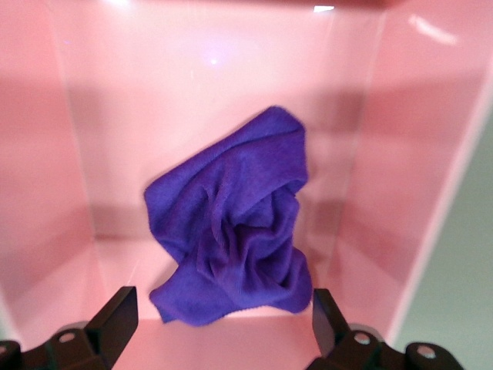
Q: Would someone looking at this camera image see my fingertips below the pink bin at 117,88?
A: Yes
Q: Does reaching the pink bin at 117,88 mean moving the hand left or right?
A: left
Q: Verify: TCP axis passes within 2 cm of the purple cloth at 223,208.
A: No
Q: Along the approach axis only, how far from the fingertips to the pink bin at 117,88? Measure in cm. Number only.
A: 5.8
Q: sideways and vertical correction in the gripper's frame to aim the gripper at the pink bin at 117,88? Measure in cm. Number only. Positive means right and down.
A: -8.0, -12.2
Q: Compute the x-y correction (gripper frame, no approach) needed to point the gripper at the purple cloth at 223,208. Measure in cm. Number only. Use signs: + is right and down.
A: -0.7, -3.6
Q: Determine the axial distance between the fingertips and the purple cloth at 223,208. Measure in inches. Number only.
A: 2.5
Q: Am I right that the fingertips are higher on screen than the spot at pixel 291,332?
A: Yes
